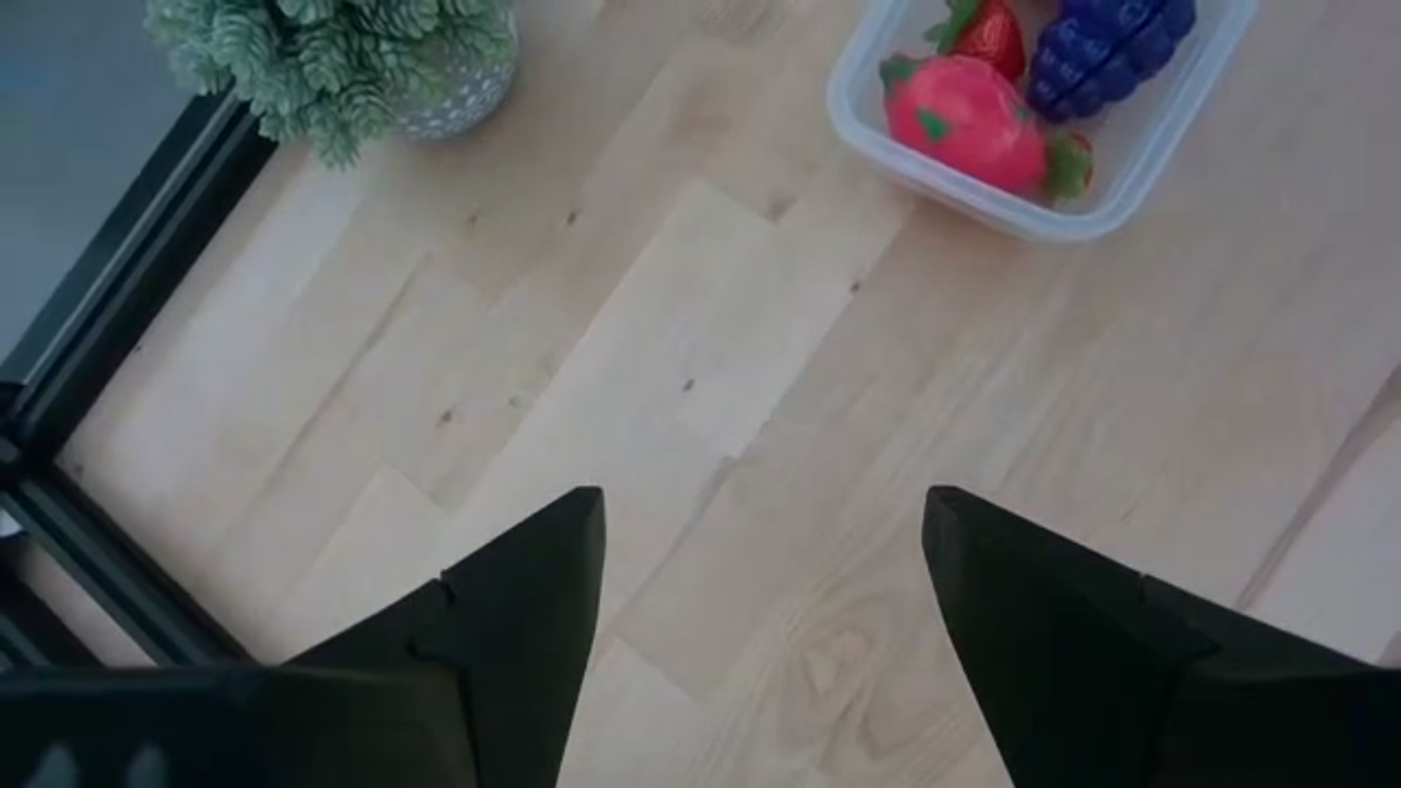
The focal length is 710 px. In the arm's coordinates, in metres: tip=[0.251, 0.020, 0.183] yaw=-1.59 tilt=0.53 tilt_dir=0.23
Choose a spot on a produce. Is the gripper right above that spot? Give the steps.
Produce: at (1106, 44)
Going straight down, the gripper lands at: (797, 519)
Offset right in the image ≈ 0.122 m
Offset up in the image ≈ 0.177 m
Image right, in the arm's axes = (cos(yaw), sin(yaw)) = (cos(-1.59), sin(-1.59)) = (-0.019, -1.000)
Image up, in the arm's axes = (-sin(yaw), cos(yaw)) = (1.000, -0.019)
Move = offset right · image right + offset up · image up = 0.122 · (-0.019, -1.000) + 0.177 · (1.000, -0.019) = (0.175, -0.125) m
Goal = tip + move = (0.251, 0.020) + (0.175, -0.125) = (0.426, -0.105) m
Distance to move = √(0.175² + (-0.125)²) = 0.215 m
Lined up (within 0.02 m)? 0.215 ≥ 0.02, so no
